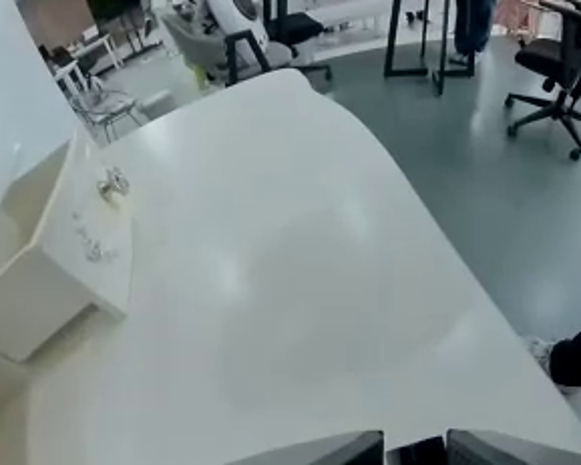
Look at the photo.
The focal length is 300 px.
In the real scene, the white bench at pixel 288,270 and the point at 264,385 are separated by 72 millimetres, point to point.
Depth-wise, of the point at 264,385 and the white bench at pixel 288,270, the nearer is the point at 264,385.
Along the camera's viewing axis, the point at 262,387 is 160 millimetres out.
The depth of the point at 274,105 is 349 millimetres.
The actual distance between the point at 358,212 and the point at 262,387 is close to 129 millimetres.
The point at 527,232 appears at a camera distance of 1001 millimetres.
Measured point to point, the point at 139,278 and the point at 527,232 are 1320 millimetres apart.
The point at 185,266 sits 235 millimetres from the camera.
